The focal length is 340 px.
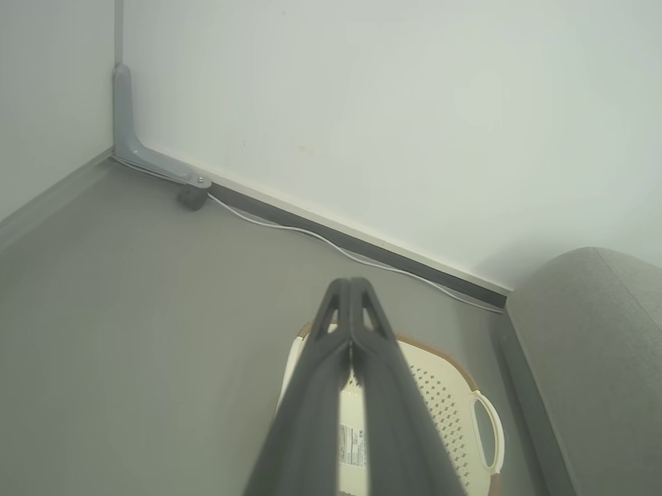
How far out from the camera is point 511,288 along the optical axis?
92.2 cm

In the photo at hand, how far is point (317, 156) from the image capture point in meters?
0.766

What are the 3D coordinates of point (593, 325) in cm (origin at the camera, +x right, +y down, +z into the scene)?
(45.7, 13.4, 53.5)

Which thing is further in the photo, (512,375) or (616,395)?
(512,375)

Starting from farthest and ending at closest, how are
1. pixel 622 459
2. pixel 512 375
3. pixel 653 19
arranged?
pixel 512 375 > pixel 653 19 > pixel 622 459

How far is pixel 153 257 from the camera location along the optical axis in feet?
2.203

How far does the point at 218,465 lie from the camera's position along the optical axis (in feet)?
1.461

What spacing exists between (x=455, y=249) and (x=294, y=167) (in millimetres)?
461

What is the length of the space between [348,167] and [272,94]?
0.708 ft

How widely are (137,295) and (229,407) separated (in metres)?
0.258

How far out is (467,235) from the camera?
2.745ft

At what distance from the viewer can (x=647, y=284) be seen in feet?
1.745

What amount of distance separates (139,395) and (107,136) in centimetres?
54.7

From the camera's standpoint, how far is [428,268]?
91.0 centimetres

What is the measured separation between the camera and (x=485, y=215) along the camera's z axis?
0.793 m

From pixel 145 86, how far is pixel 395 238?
2.133 feet

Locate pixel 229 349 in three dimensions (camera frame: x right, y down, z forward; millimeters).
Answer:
(-171, 174, 578)

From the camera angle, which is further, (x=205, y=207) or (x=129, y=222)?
(x=205, y=207)

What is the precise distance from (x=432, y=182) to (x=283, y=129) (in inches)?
13.77

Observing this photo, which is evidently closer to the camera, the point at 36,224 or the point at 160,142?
the point at 36,224

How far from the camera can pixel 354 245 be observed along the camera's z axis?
89.2 cm

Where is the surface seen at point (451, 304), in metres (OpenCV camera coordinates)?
(0.332, 0.153, 0.889)

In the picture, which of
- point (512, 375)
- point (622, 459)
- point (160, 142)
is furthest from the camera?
point (160, 142)
